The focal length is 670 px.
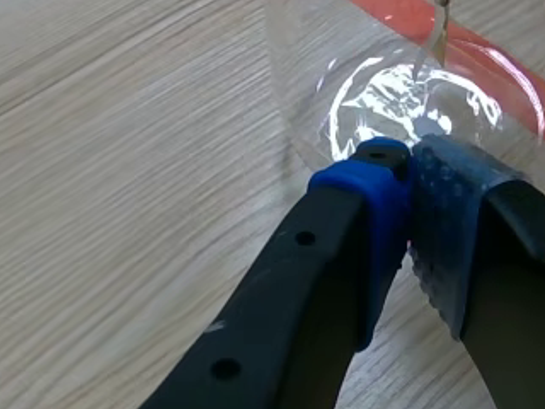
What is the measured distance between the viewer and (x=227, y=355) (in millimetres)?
70

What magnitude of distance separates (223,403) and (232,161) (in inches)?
5.96

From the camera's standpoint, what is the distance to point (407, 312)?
0.575ft

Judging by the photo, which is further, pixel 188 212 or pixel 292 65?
pixel 188 212

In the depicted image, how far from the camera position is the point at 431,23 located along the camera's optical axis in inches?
5.35

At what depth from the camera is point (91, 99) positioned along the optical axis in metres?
0.23

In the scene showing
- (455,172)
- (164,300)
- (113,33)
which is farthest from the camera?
(113,33)

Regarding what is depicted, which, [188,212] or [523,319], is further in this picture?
[188,212]

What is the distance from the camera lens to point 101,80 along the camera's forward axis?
0.787 ft

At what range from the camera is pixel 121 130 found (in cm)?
22.6

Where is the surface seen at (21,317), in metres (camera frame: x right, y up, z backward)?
(-0.067, -0.030, -0.194)

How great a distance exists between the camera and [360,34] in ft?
0.47

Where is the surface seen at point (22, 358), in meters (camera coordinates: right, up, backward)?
(-0.064, -0.039, -0.187)

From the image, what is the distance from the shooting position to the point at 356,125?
0.15 m

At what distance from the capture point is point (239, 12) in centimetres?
25.0

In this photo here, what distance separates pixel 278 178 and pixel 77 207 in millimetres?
61

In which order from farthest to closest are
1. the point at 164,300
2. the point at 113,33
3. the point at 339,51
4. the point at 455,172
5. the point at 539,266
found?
the point at 113,33 → the point at 164,300 → the point at 339,51 → the point at 455,172 → the point at 539,266

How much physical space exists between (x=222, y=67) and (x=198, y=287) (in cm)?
8.4

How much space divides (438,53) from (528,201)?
55 millimetres

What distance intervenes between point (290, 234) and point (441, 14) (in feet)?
0.22

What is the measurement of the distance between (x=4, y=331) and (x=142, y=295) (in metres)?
0.04

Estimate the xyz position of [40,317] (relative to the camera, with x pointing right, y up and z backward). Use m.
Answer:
(-0.062, -0.030, -0.193)
